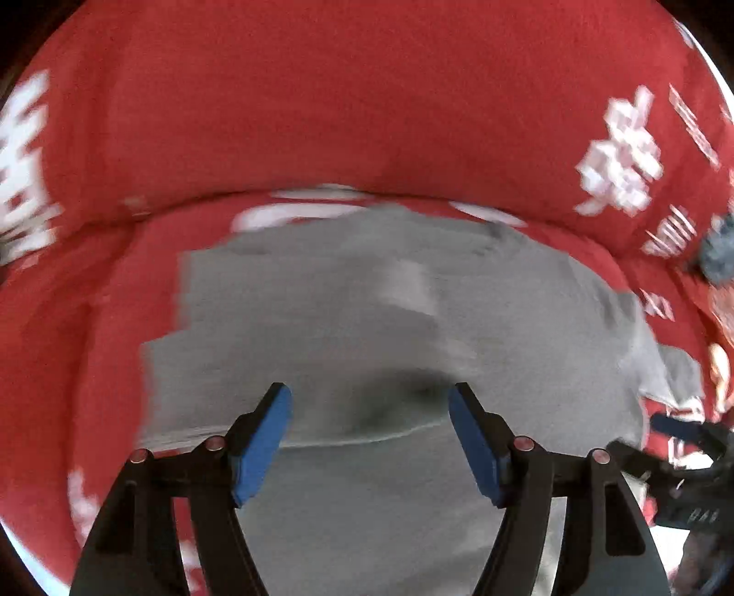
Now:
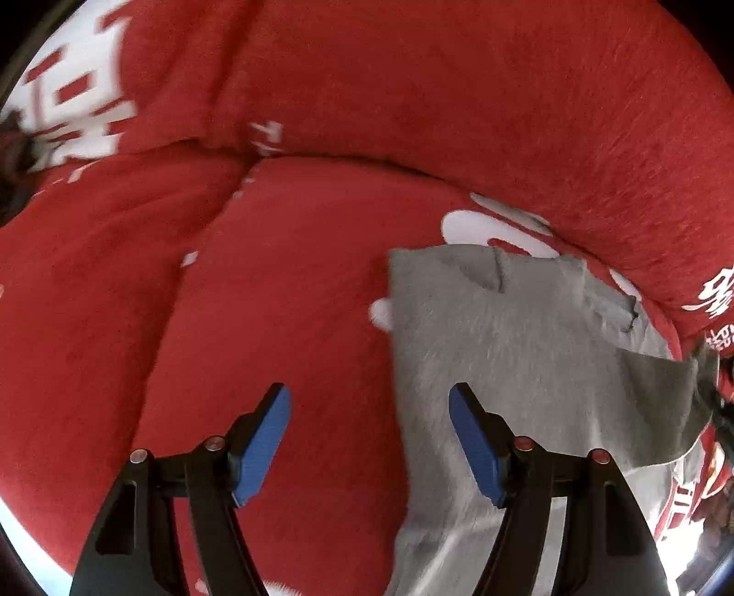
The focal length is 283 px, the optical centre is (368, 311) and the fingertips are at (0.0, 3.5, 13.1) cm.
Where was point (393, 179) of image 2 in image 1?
[225, 205]
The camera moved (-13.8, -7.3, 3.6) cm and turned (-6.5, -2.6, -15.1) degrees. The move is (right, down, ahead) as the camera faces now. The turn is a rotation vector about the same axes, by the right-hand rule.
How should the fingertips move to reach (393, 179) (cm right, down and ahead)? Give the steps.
Same point in image 1: (225, 205)
Lens distortion: too large to triangulate
Estimated depth ≈ 20.5 cm
Right of the camera ≈ 2.0 cm
Down from the camera ≈ -10.4 cm
Offset = (right, down, depth) − fingertips = (2.0, -10.4, 20.5) − (0.0, 3.5, 13.1) = (2.0, -13.9, 7.4) cm
Between the fingers? no
